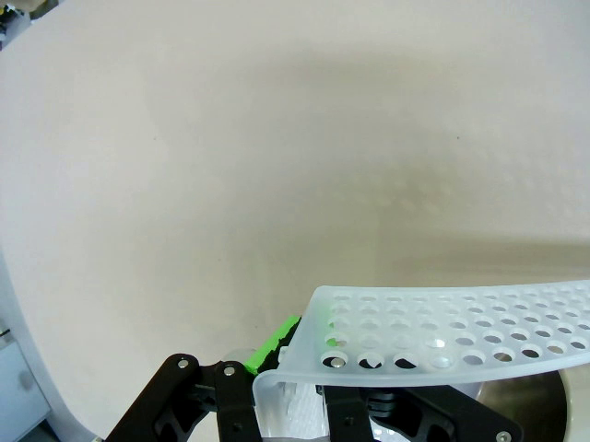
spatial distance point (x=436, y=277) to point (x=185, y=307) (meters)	0.173
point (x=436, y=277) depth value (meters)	0.171
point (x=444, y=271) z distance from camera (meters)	0.168
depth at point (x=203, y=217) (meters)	0.205
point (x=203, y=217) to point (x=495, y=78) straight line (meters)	0.185
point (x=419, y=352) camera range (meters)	0.098
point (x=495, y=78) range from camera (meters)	0.132
